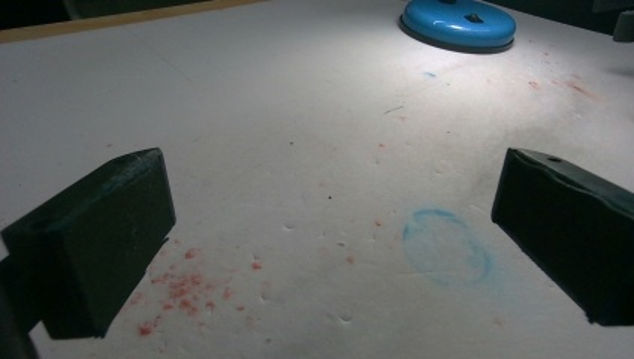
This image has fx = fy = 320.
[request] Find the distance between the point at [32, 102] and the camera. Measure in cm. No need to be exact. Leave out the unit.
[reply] 23
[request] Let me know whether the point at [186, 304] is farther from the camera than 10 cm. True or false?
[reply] True
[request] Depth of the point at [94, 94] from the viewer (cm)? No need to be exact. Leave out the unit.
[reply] 25
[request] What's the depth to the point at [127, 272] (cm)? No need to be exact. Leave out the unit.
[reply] 7
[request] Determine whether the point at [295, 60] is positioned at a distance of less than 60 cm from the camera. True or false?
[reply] True
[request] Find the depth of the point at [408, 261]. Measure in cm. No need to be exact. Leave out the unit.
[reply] 16
